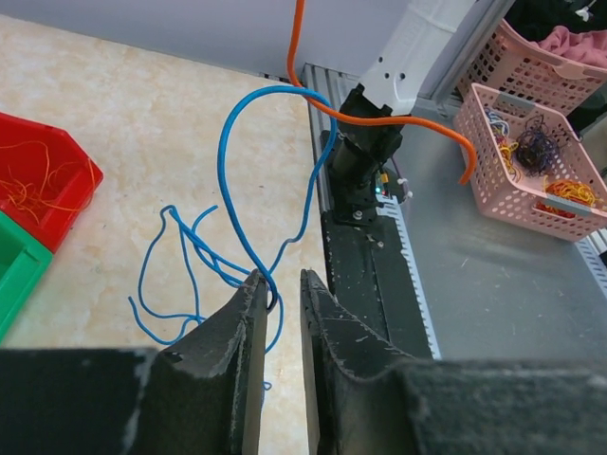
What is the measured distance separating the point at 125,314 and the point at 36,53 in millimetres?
467

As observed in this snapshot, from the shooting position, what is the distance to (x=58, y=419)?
0.030 m

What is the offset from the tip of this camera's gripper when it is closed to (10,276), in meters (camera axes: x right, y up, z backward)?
(-0.252, -0.024, -0.198)

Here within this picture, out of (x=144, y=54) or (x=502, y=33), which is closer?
(x=144, y=54)

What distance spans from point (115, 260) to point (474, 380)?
1.520 ft

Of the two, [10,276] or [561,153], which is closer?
[10,276]

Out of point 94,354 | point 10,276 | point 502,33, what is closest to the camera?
point 94,354

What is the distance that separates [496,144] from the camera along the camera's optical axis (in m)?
0.684

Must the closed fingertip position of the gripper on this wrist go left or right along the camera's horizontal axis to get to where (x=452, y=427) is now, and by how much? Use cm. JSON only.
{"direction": "right", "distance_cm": 2.1}

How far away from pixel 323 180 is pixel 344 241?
0.115 meters

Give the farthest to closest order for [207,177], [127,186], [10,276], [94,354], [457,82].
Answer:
[457,82]
[207,177]
[127,186]
[10,276]
[94,354]

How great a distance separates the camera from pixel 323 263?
0.533 metres

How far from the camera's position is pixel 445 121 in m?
0.862

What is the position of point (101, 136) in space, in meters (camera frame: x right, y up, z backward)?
(-0.276, 0.125, -0.544)

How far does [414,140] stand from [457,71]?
0.219 m

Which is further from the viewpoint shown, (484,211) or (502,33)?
(502,33)

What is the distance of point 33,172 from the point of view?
0.444m

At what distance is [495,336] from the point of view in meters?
0.546

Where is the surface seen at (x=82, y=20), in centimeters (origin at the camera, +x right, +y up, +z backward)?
(-40.1, 37.7, -71.8)

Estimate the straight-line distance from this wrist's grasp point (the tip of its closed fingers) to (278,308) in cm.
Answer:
33.2

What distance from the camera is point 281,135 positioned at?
2.191 ft

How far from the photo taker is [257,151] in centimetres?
62.5

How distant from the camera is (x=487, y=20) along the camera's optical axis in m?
0.790

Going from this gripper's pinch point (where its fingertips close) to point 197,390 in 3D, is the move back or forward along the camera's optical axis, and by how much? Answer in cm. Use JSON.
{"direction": "back", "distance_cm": 9.6}

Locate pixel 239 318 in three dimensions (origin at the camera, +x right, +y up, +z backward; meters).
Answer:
(-0.015, -0.022, -0.097)

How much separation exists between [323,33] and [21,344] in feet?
2.302

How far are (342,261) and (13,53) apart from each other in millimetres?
577
